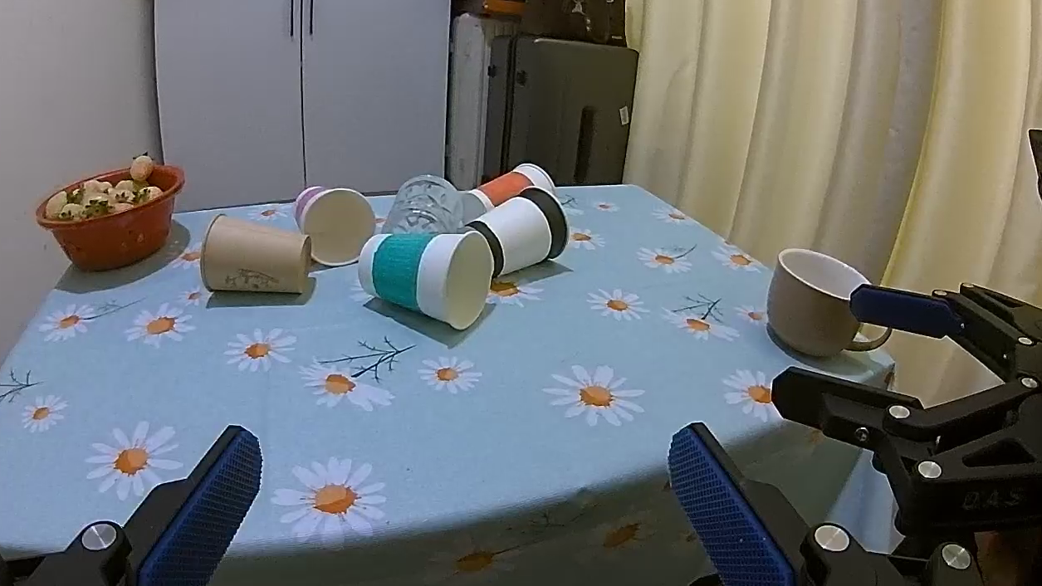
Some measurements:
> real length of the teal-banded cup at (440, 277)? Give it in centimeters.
11 cm
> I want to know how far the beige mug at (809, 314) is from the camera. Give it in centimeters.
36 cm
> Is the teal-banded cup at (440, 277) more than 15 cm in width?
nope
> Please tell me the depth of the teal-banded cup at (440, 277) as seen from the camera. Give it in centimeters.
37 cm
